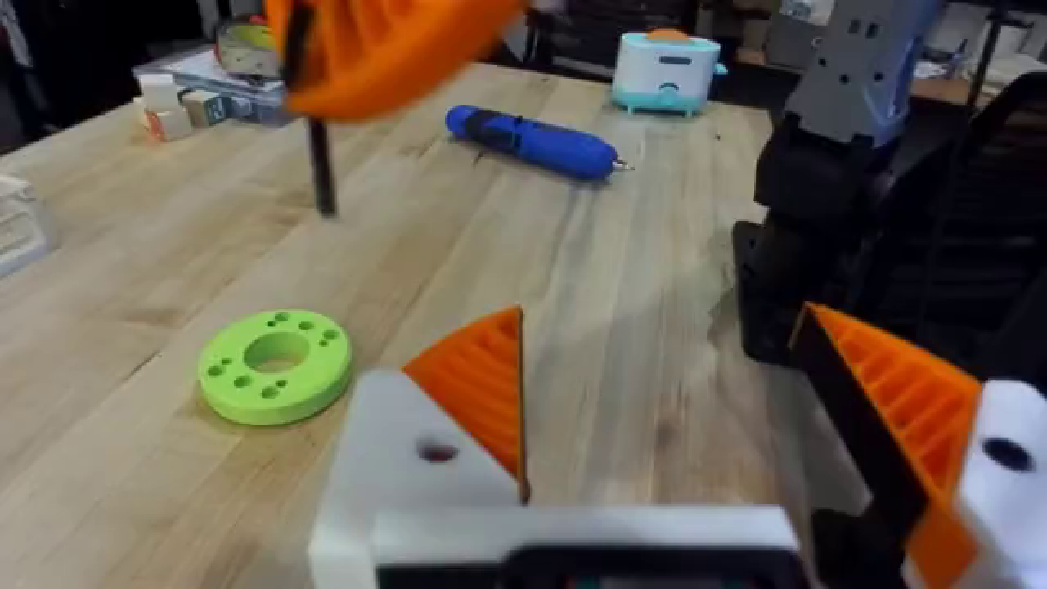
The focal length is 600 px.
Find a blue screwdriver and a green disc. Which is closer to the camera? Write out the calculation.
Blue screwdriver: pixel (565, 149), depth ~ 62.3 cm
Green disc: pixel (278, 359), depth ~ 38.4 cm
Compare the depths: 38.4 < 62.3
Closer to the camera: green disc
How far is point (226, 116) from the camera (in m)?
0.678
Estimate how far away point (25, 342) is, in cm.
38.0
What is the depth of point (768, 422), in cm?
38.4
